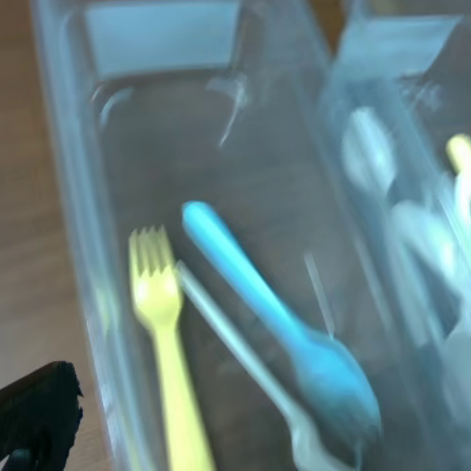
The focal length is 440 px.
the blue utensil at (264, 300) left-right relation to gripper = left
tool tip to the blue utensil at (264, 300) along axis = 15.6 cm
